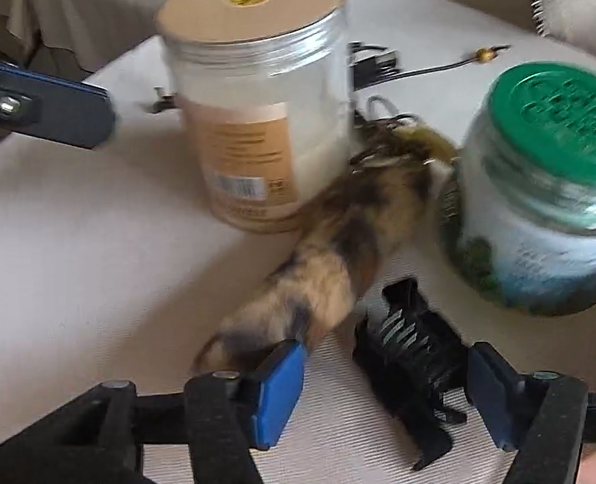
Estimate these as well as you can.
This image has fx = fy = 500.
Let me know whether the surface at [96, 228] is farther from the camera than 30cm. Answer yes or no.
no
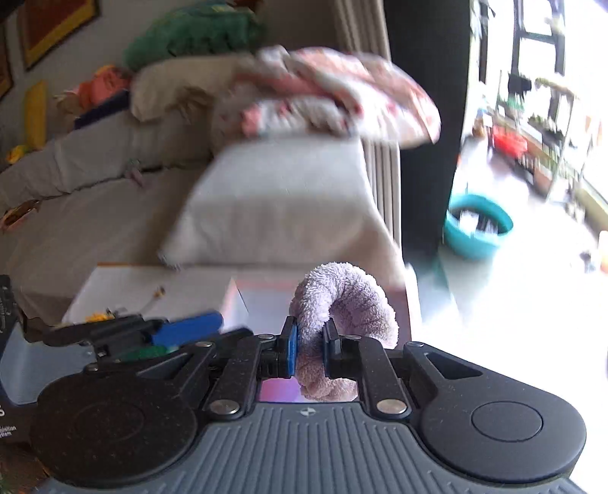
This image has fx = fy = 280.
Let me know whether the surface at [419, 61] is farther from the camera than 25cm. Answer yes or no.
yes
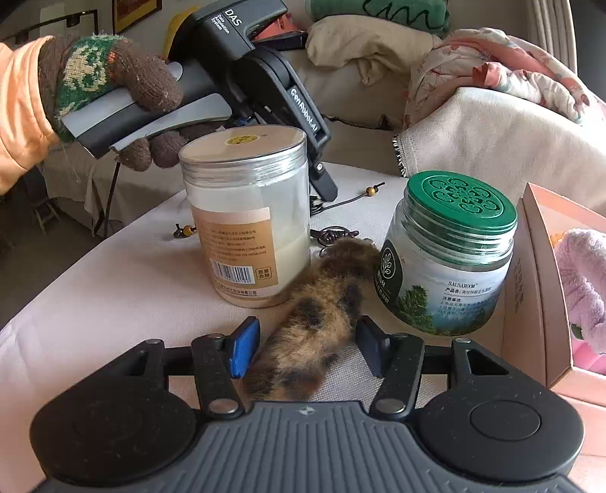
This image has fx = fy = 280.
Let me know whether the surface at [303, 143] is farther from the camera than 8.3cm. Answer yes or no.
yes
